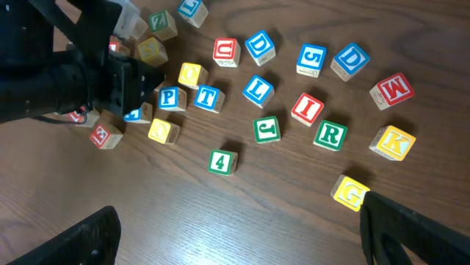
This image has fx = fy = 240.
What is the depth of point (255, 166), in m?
0.332
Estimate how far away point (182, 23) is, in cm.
38.5
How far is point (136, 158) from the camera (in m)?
0.383
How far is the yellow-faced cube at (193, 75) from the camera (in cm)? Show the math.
True size ≈ 4.0 cm
Edge pixels: (180, 72), (207, 79)
Size in the image = √((207 − 180)² + (79 − 72)²) = 28 px
Distance = focal length × true size ÷ size in the image = 240 × 4.0 ÷ 28 = 34.3 cm
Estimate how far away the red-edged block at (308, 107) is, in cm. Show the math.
True size ≈ 3.3 cm
Edge pixels: (300, 121), (314, 98)
Size in the image = √((314 − 300)² + (121 − 98)²) = 27 px
Distance = focal length × true size ÷ size in the image = 240 × 3.3 ÷ 27 = 29.3 cm
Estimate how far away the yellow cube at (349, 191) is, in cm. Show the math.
True size ≈ 2.9 cm
Edge pixels: (343, 204), (355, 181)
Size in the image = √((355 − 343)² + (204 − 181)²) = 26 px
Distance = focal length × true size ÷ size in the image = 240 × 2.9 ÷ 26 = 26.8 cm
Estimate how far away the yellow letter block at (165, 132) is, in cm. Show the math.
True size ≈ 4.0 cm
Edge pixels: (151, 127), (177, 137)
Size in the image = √((177 − 151)² + (137 − 127)²) = 28 px
Distance = focal length × true size ÷ size in the image = 240 × 4.0 ÷ 28 = 34.3 cm
